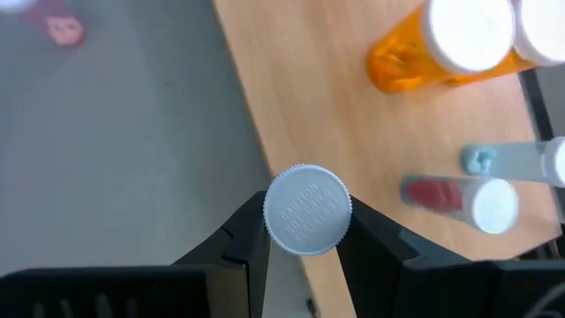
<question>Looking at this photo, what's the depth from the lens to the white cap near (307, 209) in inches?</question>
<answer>3.3</answer>
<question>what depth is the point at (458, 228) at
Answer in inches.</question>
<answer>7.8</answer>
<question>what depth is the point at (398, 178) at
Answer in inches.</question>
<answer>7.5</answer>
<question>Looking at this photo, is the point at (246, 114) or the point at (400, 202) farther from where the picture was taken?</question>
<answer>point at (246, 114)</answer>
